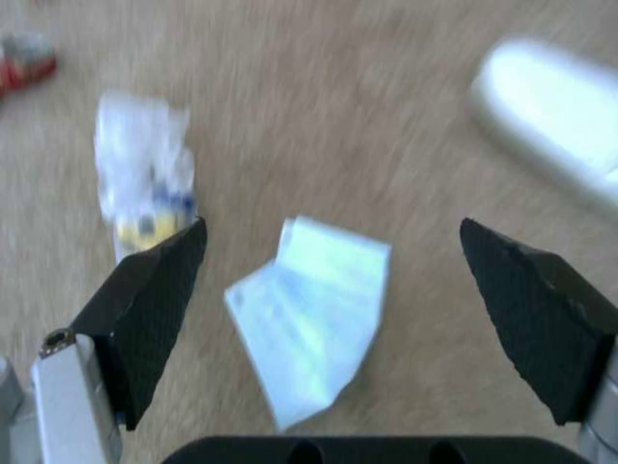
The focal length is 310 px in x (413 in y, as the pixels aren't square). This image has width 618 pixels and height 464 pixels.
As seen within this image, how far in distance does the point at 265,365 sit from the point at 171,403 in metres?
0.093

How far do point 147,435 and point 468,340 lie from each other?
24.8 cm

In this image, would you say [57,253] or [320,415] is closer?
[320,415]

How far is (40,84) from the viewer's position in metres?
0.420

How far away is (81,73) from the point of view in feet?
1.342

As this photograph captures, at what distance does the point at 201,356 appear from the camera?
0.822 ft

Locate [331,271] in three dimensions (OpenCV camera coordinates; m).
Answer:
(0.016, 0.022, 0.229)

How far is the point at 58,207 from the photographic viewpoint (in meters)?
0.337

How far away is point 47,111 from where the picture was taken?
0.397m

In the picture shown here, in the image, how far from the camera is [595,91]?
0.230m

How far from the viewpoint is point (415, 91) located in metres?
0.294

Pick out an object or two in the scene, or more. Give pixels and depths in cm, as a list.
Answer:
- folded pale blue face mask (315,310): 21.9 cm

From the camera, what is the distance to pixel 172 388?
9.70 inches

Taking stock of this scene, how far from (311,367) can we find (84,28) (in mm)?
496

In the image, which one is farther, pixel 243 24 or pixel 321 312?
pixel 243 24

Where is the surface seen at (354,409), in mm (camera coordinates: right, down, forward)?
(32, 94, 217)

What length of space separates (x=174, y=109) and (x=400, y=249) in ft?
0.901
